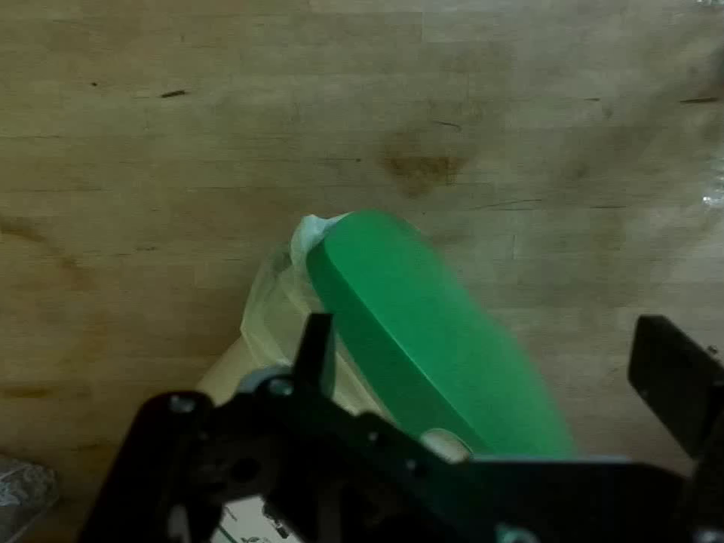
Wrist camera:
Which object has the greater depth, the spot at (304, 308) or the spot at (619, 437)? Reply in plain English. I'd go with the spot at (619, 437).
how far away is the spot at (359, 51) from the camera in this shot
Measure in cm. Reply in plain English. Looks like 45.8 cm.
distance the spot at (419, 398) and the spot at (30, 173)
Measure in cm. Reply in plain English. Straight line: 41.1 cm.
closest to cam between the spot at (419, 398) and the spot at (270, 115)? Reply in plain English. The spot at (419, 398) is nearer.
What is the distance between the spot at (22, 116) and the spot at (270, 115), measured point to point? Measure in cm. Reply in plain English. Estimated: 21.5 cm.
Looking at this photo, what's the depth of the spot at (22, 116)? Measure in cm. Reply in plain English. The depth is 48.6 cm.
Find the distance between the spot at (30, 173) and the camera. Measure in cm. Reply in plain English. Roughly 50.0 cm.
